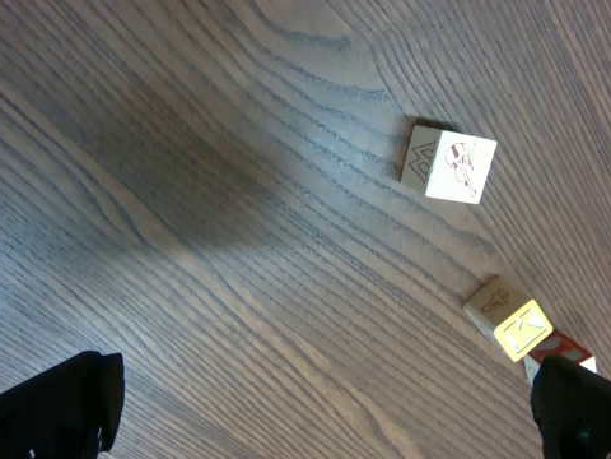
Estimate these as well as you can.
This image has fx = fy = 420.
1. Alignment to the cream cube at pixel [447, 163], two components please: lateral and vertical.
right 6.3 cm / up 1.6 cm
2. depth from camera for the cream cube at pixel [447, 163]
19.0 cm
